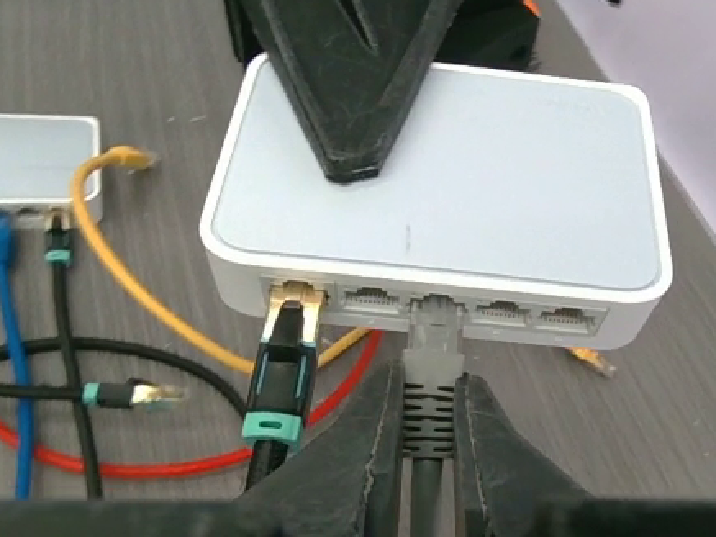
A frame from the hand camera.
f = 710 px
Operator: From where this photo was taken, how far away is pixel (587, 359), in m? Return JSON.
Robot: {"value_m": 0.430}
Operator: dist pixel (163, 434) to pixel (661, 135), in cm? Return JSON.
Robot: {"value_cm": 47.8}
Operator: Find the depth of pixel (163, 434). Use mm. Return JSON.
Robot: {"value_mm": 360}
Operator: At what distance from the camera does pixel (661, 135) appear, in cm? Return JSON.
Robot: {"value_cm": 60.0}
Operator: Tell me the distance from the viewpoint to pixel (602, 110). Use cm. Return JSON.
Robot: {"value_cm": 16.4}
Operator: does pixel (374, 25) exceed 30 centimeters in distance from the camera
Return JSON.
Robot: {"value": false}
